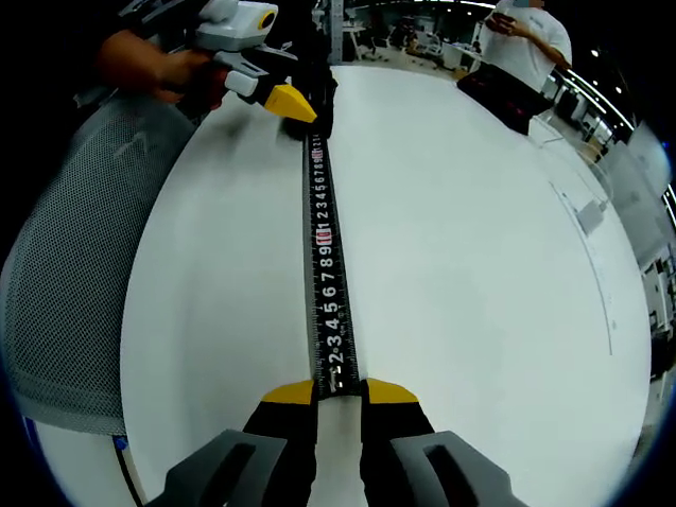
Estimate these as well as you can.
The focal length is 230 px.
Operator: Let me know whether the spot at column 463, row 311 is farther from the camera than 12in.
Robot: No.
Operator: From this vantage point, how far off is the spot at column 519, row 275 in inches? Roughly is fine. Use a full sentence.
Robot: The distance from the camera to the spot at column 519, row 275 is 6in.
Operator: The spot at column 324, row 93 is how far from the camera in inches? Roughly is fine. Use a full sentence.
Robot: The z-distance from the camera to the spot at column 324, row 93 is 8in.
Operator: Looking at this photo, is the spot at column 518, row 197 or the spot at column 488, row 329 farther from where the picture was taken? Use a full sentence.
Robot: Of the spot at column 518, row 197 and the spot at column 488, row 329, the one with the larger depth is the spot at column 518, row 197.
